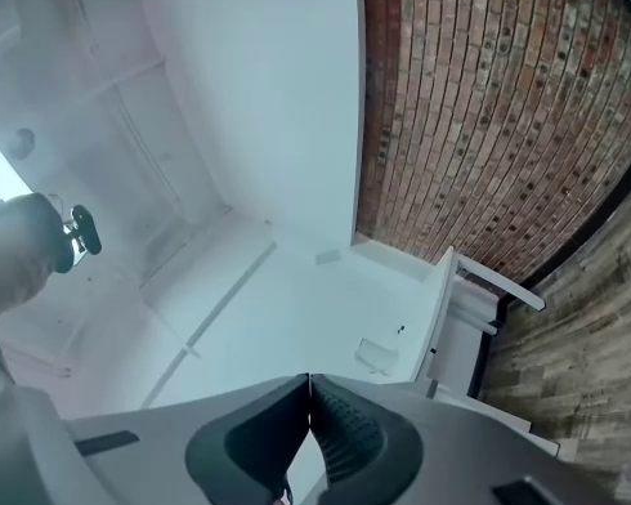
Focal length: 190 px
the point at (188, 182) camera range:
5.5 feet
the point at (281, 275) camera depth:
5.2 feet
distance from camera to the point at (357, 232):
5.2 feet
